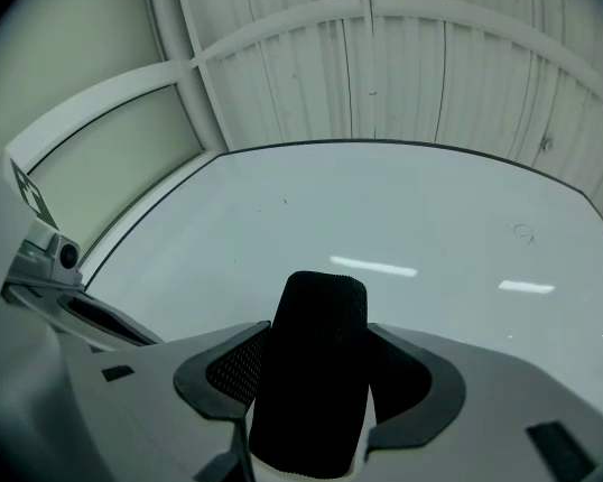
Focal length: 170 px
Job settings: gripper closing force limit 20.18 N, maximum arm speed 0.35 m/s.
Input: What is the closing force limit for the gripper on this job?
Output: 20.18 N
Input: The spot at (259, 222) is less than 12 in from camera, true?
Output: yes
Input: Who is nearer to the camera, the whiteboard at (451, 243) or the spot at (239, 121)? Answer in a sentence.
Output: It looks like the whiteboard at (451, 243) is nearer.
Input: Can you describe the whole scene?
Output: A wide-angle view looks past pale gripper parts, with a dark, rounded block shape between them at the bottom centre. Beyond them is a glossy white surface with a dark edge, showing bright reflections and a few small marks. Behind it are a pale ridged wall and, on the left, frosted-looking panels in white frames.
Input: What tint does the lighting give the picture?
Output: A cool, greenish tint
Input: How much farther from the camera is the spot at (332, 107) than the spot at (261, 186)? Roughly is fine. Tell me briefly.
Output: About 35 in.
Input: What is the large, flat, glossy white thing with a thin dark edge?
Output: A whiteboard or white tabletop
